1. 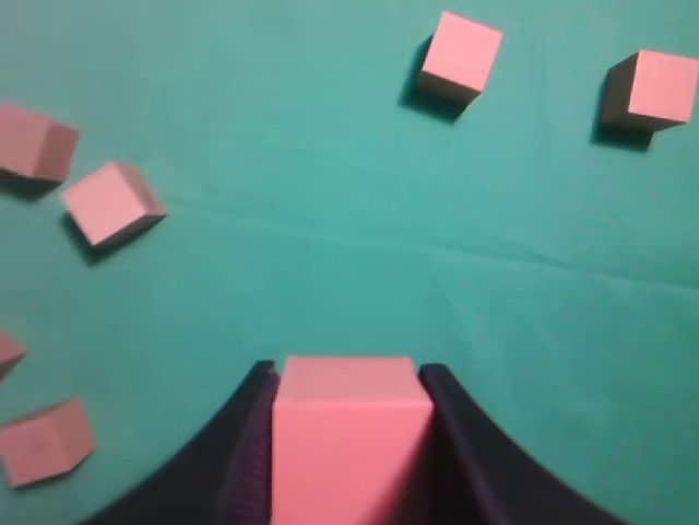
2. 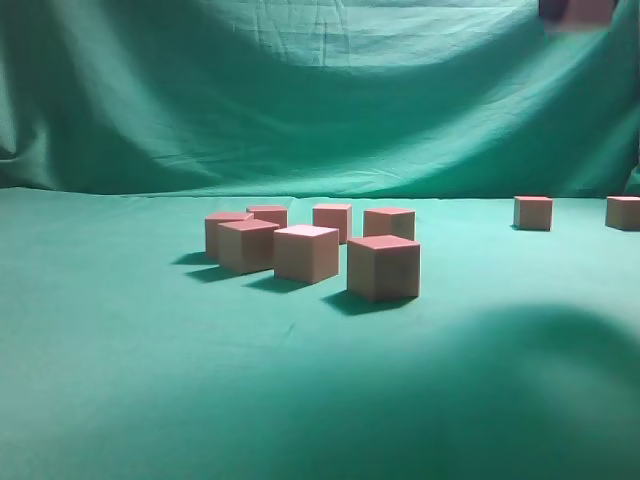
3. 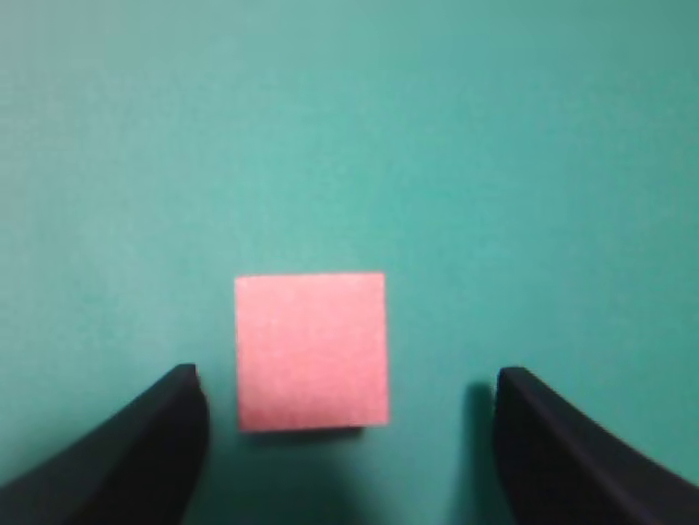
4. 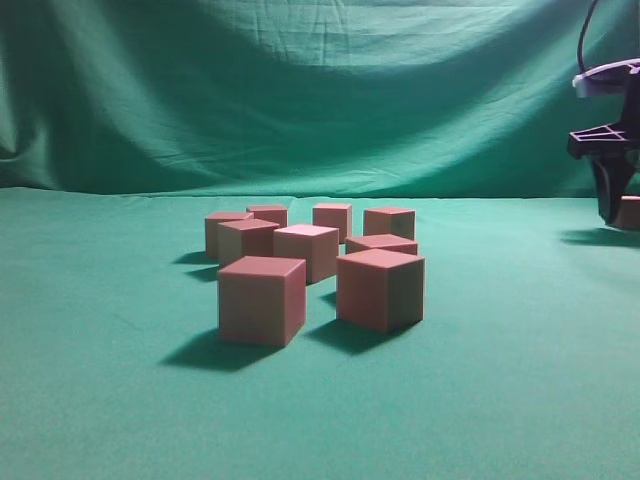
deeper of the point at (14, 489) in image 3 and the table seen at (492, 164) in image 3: The table seen at (492, 164) in image 3
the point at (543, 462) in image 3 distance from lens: 3.7 inches
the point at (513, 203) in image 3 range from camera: 5.6 inches
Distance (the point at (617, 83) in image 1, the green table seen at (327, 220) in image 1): 6.5 inches
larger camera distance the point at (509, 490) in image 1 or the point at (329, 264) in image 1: The point at (329, 264) in image 1
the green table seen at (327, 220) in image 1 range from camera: 11.5 inches
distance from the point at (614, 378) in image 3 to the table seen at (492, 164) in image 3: 2.6 inches
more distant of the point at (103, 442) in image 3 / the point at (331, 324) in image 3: The point at (331, 324) in image 3
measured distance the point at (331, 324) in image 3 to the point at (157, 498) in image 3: 1.7 inches
